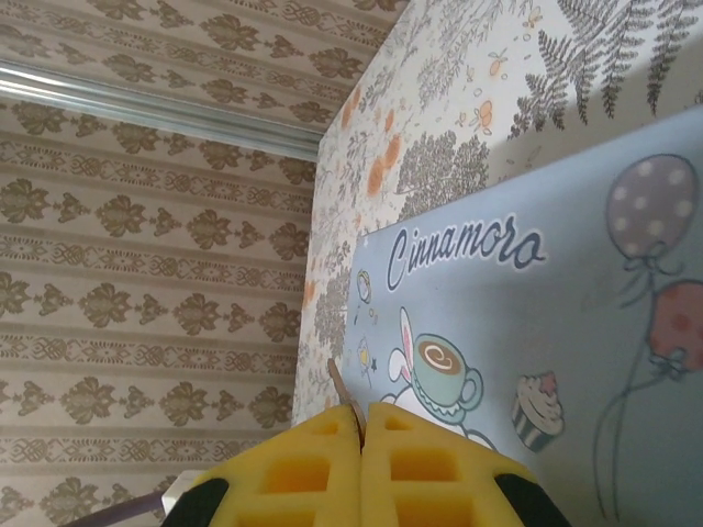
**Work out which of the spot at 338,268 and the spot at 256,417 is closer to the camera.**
spot at 338,268

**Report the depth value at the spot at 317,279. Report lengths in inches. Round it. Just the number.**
23

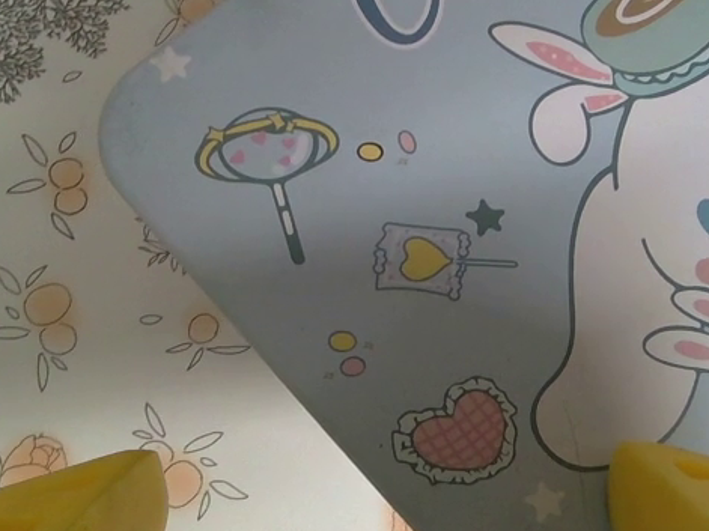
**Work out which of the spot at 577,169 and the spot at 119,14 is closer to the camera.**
spot at 577,169

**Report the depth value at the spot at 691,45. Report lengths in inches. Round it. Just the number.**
4

